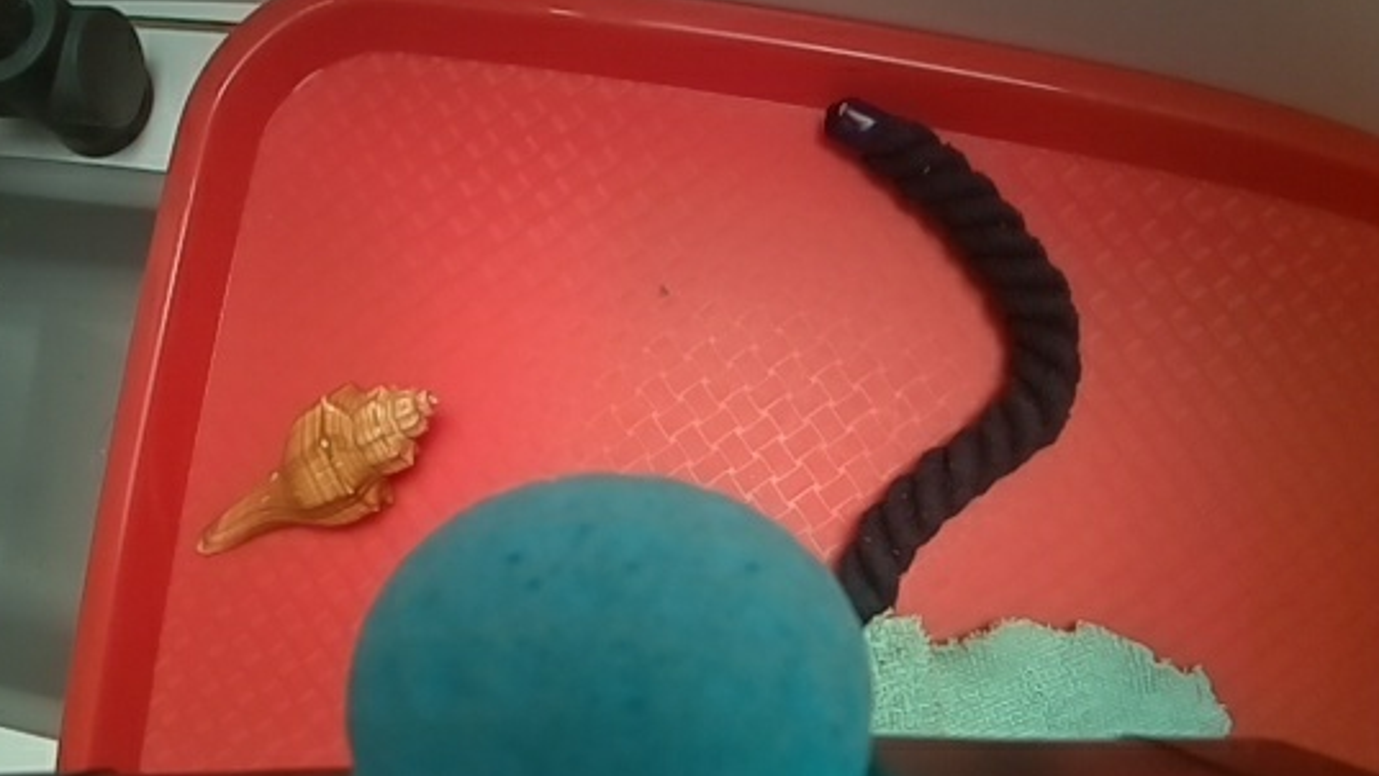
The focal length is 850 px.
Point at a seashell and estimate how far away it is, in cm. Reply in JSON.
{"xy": [350, 440], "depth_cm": 22.1}
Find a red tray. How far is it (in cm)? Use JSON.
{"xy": [555, 206], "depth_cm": 24.4}
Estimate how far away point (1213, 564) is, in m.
0.226
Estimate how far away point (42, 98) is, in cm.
23.1
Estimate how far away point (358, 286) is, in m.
0.248
